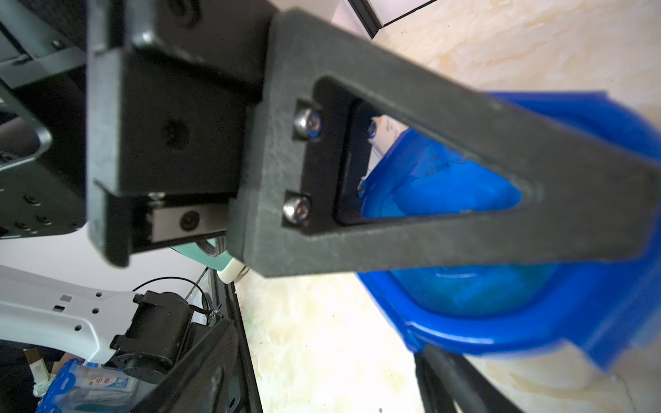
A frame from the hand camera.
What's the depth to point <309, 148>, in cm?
6.3 centimeters.

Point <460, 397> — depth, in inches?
2.5 inches.

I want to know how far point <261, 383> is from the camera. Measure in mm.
294 millimeters.

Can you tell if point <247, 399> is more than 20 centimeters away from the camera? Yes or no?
Yes.

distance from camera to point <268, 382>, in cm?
28.6 centimeters.

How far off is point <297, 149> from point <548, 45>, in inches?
13.7 inches.

